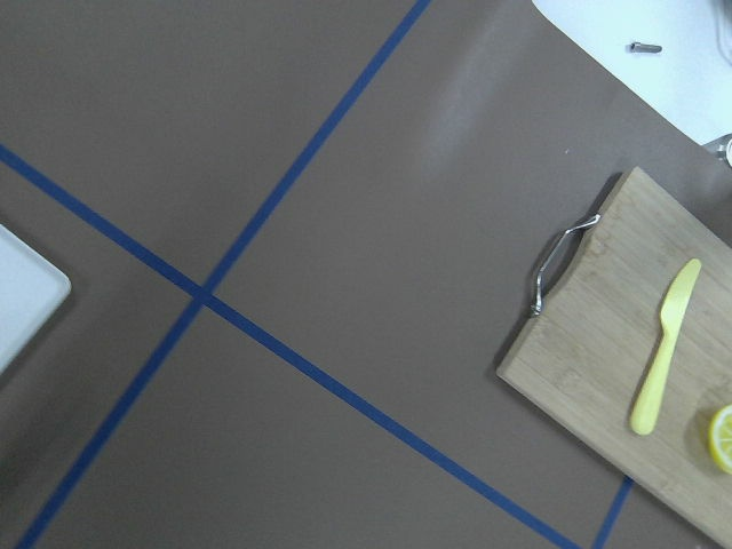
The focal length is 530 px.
Please report the distance between the lens and point 262,395.
[A] 0.43 metres [B] 0.27 metres [C] 0.67 metres
[A]
Please report the distance between the lens and point 566,121.
[A] 0.12 metres [B] 0.24 metres [C] 0.50 metres
[C]
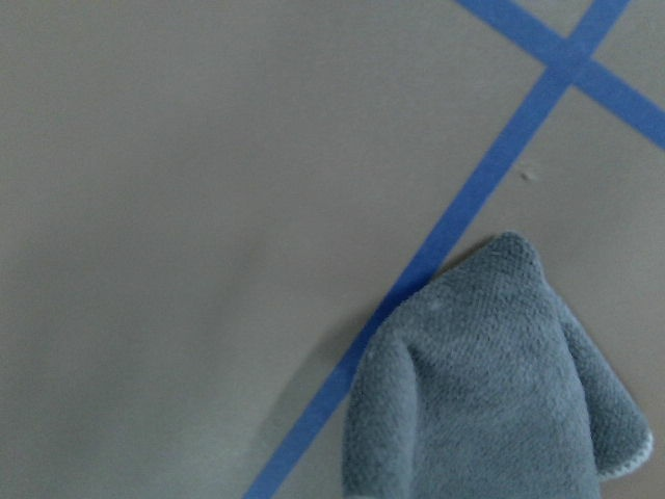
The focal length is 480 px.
Please report the distance between the lens and point 609,431.
[A] 0.13 metres [B] 0.18 metres [C] 0.09 metres
[B]
Please report the distance between the lens and point 436,96.
[A] 0.74 metres [B] 0.35 metres [C] 0.08 metres [D] 0.16 metres
[D]
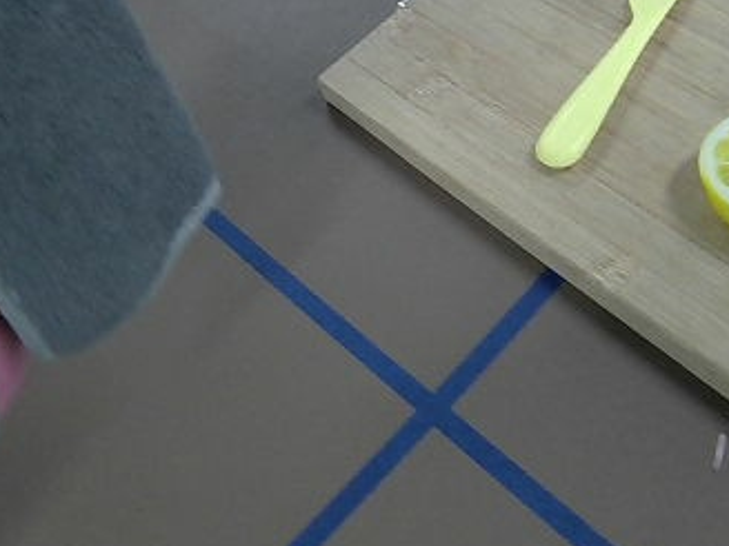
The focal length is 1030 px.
Please report the distance between the lens and point 305,134.
[A] 0.07 metres [B] 0.13 metres [C] 0.27 metres [D] 0.53 metres
[D]
Please report the distance between the lens and point 183,276.
[A] 0.33 metres [B] 0.50 metres
[B]
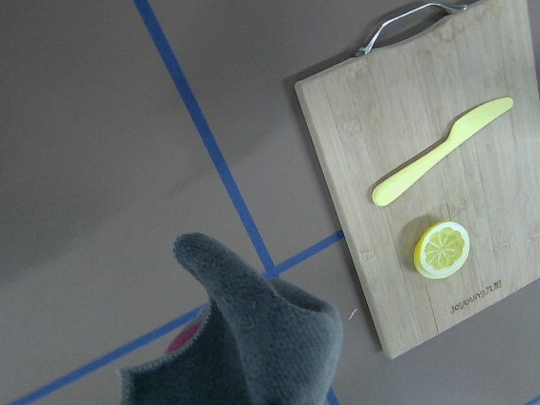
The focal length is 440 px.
Please report the distance between the lens and point 354,214.
[A] 0.43 metres [B] 0.78 metres
[A]
Please report the distance between the lens and point 101,72.
[A] 0.34 metres [B] 0.21 metres
[A]
